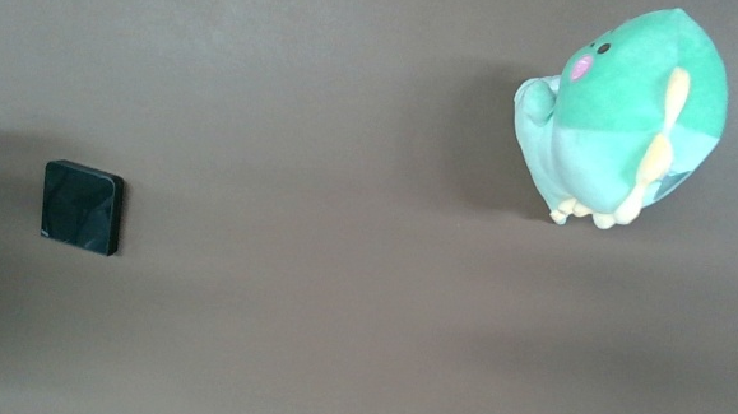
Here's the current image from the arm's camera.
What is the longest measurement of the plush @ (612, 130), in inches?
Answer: approx. 7in
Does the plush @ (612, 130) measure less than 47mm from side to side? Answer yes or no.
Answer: no
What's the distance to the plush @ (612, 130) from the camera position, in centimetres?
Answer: approx. 31cm
